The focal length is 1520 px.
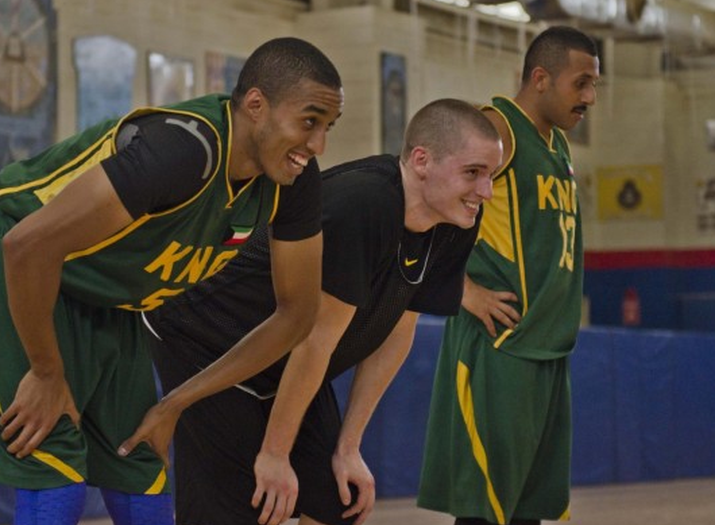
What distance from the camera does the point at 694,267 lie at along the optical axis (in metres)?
20.8

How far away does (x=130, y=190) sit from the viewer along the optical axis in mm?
2637

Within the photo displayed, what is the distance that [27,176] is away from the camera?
115 inches

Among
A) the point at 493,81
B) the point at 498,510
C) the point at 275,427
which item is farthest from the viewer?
the point at 493,81

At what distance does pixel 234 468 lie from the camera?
3427mm

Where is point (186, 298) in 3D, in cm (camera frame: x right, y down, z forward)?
(-39, 8, 344)

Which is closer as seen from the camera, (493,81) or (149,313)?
(149,313)

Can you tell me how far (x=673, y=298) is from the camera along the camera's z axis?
20.8 metres

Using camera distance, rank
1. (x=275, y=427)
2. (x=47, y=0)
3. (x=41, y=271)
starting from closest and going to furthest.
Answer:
1. (x=41, y=271)
2. (x=275, y=427)
3. (x=47, y=0)

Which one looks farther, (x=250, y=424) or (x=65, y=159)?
(x=250, y=424)

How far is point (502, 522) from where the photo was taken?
13.7ft

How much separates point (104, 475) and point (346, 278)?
68 cm

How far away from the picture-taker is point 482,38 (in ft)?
60.2

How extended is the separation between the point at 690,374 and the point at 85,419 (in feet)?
33.5

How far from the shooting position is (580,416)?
11.3 m

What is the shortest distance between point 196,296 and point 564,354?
129 centimetres

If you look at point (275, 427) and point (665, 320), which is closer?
point (275, 427)

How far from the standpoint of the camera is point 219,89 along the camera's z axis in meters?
14.6

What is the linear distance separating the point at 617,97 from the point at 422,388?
1142 cm

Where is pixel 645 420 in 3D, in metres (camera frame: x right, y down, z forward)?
(2.30, 1.26, 12.13)

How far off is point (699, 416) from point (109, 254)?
35.2 feet

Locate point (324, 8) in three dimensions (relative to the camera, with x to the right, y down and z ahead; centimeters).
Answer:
(-35, -266, 1591)

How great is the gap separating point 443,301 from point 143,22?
10904 millimetres
